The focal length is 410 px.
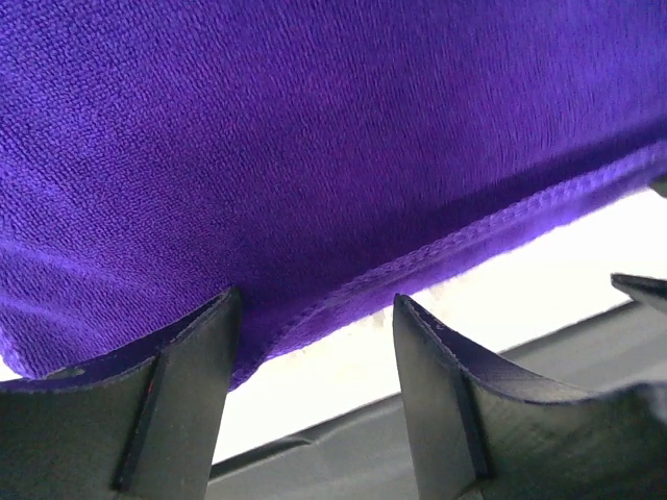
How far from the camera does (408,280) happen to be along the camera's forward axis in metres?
0.154

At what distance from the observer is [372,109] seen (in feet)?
0.381

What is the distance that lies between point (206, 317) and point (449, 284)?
0.108 meters

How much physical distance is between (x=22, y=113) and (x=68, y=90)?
0.042 ft

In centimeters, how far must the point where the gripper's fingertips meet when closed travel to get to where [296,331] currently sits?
1.4

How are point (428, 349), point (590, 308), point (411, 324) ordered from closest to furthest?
point (428, 349), point (411, 324), point (590, 308)

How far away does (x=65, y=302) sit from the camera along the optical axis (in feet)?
0.426

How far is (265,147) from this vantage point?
117mm

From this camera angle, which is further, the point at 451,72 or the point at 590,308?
the point at 590,308

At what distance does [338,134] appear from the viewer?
0.119 metres

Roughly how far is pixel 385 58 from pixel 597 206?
0.344 ft

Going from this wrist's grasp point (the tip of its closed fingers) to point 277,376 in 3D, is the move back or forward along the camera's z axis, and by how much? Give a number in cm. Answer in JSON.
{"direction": "forward", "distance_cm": 3.5}

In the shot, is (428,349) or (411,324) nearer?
(428,349)

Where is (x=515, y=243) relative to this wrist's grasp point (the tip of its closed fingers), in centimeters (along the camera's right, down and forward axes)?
(7.8, -2.1, 0.9)

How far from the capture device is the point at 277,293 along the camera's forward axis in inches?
5.73

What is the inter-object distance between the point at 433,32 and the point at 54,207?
0.114m

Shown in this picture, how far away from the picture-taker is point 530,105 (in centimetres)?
12.6

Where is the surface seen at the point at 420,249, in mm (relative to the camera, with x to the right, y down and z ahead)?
(31, -1, 142)

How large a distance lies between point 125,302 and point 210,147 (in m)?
0.060

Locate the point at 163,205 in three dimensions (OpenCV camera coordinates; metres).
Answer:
(-0.050, -0.014, 0.120)

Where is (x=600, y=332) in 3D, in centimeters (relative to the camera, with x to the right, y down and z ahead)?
(15.4, 4.6, 23.1)

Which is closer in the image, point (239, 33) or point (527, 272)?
point (239, 33)

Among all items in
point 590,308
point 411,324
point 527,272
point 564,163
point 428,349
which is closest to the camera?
point 428,349

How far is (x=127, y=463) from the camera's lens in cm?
7.0

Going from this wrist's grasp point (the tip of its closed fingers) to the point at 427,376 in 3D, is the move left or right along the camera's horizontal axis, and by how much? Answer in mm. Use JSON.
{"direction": "right", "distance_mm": 29}

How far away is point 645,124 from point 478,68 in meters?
0.070

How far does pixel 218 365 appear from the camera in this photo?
121mm
